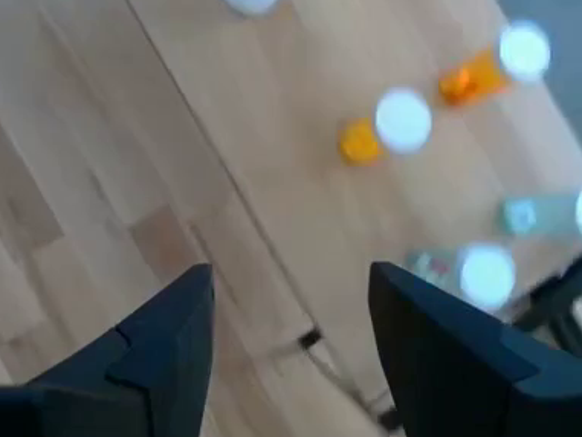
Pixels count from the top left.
Question: Gripper needs to go left or right to reach the white cap at x=404, y=119?
1. left
2. right
Answer: 2.

Question: Suppose you drive the end effector forward by 5cm. Would you still come up short of the white cap at x=404, y=119?
1. Yes
2. No
Answer: 1.

Question: What's the along-axis gap between the gripper tips and the orange bottle at x=509, y=64?
1. 8cm
2. 14cm
Answer: 2.

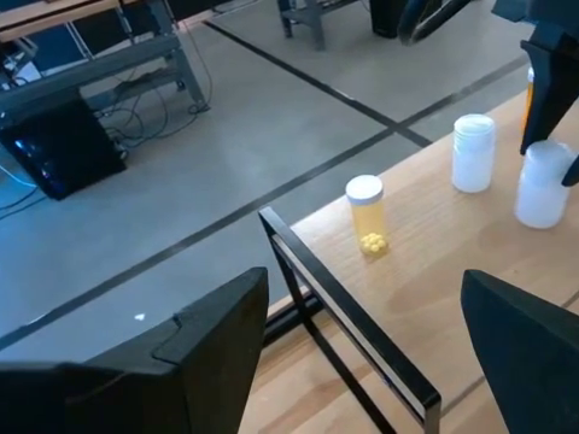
Question: Gripper needs to go left or right to reach the white bottle at x=543, y=193?
1. right
2. left
Answer: 1.

Question: Suppose you drive the end effector forward by 10cm. Would you still come up short of the white bottle at x=543, y=193?
1. Yes
2. No
Answer: 1.

Question: What's the along-axis gap between the gripper tips and the white cap at x=366, y=186?
1. 18cm
2. 8cm
3. 38cm
4. 4cm
Answer: 1.

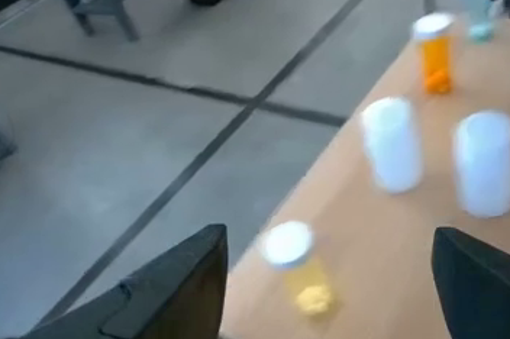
Question: Gripper needs to go left or right to reach the white cap at x=286, y=242?
1. right
2. left
Answer: 2.

Question: Suppose you drive the end effector forward by 63cm. Would you still come up short of the yellow-pill bottle at x=433, y=25?
1. Yes
2. No
Answer: 2.

Question: What's the along-axis gap between the gripper tips and the white cap at x=286, y=242?
1. 12cm
2. 6cm
Answer: 1.

